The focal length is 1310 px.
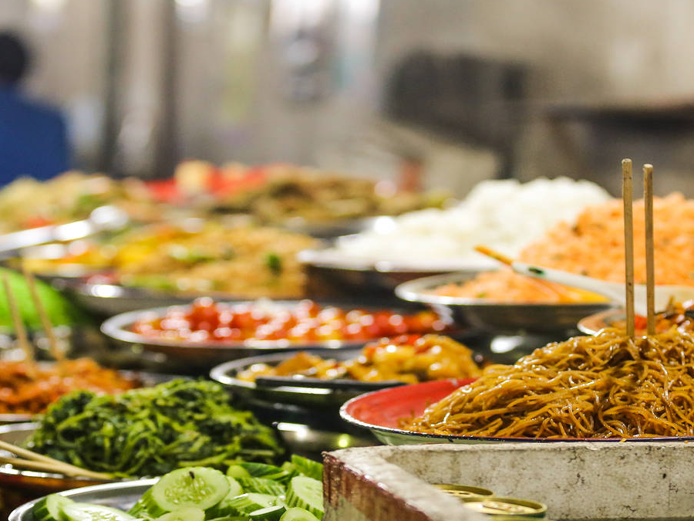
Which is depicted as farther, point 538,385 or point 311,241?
point 311,241

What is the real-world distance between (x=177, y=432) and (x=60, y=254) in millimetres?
3641

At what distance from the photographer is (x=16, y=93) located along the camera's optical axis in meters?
11.3

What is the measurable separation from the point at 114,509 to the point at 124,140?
14.8 meters

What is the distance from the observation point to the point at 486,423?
2.07m

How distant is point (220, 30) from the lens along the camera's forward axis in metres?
15.9

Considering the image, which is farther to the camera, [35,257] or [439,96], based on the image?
[439,96]

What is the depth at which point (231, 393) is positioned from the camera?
9.65 ft

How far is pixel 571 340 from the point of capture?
227cm

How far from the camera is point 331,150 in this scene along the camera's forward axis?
1351 centimetres

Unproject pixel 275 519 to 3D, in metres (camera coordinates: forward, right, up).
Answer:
(2.05, -0.11, -0.41)

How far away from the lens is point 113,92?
15080 mm

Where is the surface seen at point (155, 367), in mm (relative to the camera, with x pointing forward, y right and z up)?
(3642, -530, -295)

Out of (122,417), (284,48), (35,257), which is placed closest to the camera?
(122,417)

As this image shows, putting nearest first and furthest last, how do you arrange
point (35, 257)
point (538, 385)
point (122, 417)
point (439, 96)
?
point (538, 385) < point (122, 417) < point (35, 257) < point (439, 96)

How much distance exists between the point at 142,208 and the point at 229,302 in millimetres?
3547

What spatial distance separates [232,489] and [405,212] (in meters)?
4.36

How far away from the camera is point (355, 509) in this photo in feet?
5.28

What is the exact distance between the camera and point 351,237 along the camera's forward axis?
5565 mm

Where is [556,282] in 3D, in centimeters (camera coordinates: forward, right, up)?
(289, 47, -5)

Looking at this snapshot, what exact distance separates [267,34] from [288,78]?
826 millimetres

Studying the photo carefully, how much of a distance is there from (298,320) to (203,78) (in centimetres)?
1276
